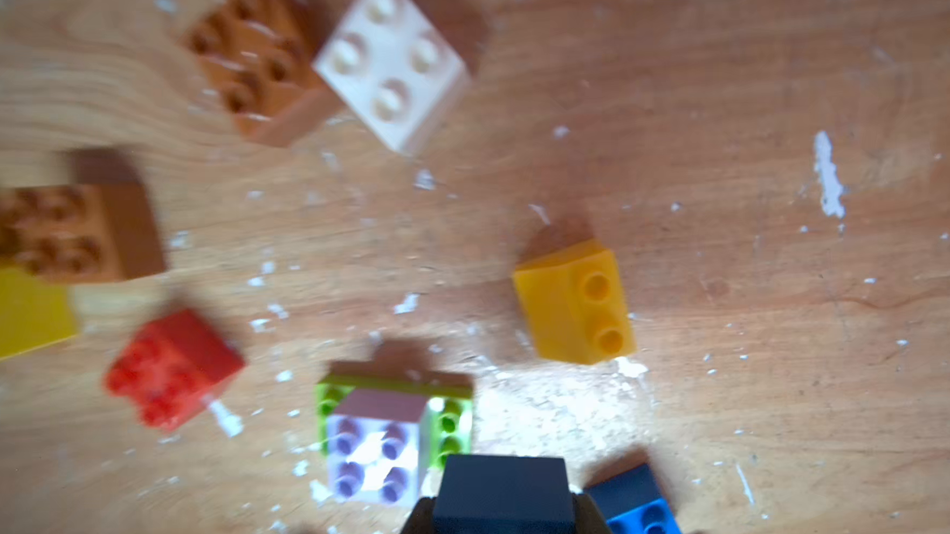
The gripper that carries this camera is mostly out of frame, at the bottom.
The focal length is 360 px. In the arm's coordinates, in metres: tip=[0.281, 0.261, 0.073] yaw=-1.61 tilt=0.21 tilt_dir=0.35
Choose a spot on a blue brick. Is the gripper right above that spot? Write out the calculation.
Blue brick: at (501, 491)
Going straight down, the gripper lands at: (506, 515)
Gap right in the image ≈ -0.001 m
Gap up in the image ≈ 0.017 m
Image right, in the arm's axes = (cos(yaw), sin(yaw)) = (cos(-1.61), sin(-1.61)) = (-0.039, -0.999)
Image up, in the arm's axes = (-sin(yaw), cos(yaw)) = (0.999, -0.039)
Move = gap right × image right + gap up × image up = -0.001 × (-0.039, -0.999) + 0.017 × (0.999, -0.039) = (0.017, 0.000) m
Target = tip + move = (0.281, 0.261) + (0.017, 0.000) = (0.298, 0.261) m
Distance to move = √(0.017² + 0.000²) = 0.017 m
Lined up (within 0.02 m)? 0.017 < 0.02, so yes
